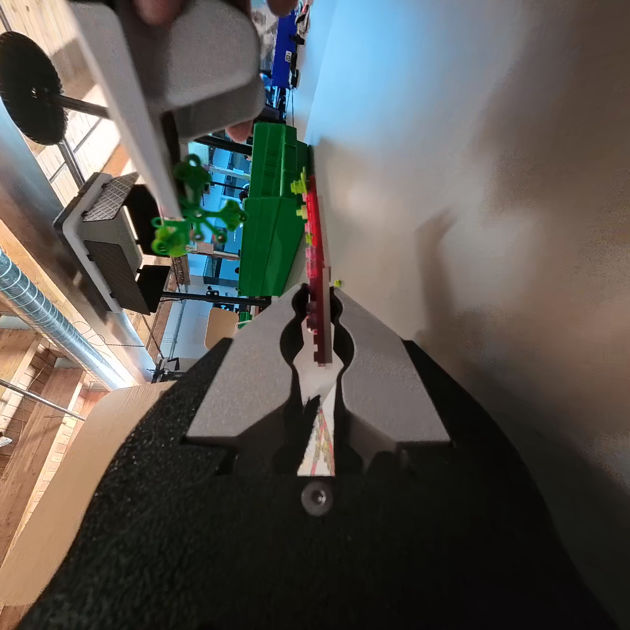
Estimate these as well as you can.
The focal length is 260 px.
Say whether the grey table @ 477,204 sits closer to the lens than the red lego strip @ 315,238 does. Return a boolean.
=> true
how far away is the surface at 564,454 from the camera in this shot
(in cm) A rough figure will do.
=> approx. 7 cm
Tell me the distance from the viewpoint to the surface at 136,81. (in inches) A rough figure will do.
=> approx. 4 in
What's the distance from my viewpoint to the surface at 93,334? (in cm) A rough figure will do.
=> approx. 367 cm
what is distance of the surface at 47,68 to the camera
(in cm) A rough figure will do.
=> approx. 124 cm
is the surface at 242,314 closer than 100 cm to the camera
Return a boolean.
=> false
